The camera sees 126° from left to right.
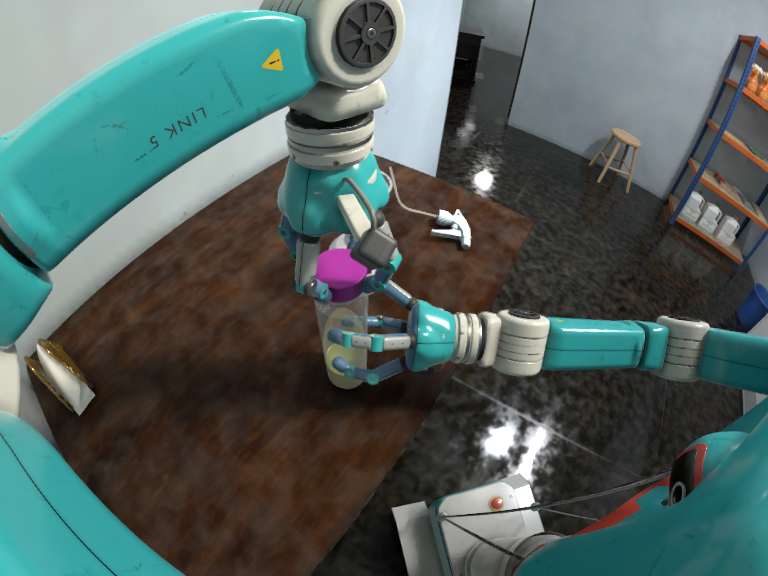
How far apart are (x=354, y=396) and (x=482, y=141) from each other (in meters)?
2.777

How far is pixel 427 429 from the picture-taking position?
117.5 centimetres

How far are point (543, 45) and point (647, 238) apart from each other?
1.871m

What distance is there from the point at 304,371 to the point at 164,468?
26.0 centimetres

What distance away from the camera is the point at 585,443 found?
3.708ft

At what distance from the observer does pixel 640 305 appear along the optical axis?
5.306 ft

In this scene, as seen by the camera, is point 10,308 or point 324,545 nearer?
point 10,308

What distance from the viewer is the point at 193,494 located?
0.359m

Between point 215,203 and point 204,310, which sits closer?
point 204,310

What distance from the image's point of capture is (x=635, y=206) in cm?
232.1

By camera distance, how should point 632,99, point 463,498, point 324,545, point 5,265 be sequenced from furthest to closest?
point 632,99
point 463,498
point 324,545
point 5,265

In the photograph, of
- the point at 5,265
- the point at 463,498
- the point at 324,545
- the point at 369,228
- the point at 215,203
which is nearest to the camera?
the point at 5,265

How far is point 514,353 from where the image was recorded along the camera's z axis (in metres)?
0.374

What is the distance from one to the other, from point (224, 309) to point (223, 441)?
23.3 centimetres

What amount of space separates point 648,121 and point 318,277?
334.3 cm

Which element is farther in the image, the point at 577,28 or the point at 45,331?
the point at 577,28

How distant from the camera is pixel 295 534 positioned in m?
0.346

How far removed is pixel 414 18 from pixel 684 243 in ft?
8.689

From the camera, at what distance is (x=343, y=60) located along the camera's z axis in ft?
0.497

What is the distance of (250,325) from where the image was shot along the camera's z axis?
0.542 m

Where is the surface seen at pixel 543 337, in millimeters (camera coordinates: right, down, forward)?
(185, 57, 372)

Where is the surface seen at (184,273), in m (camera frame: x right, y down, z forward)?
(-0.391, -0.028, 0.605)

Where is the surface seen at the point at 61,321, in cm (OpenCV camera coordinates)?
(-67.2, 7.0, 50.2)
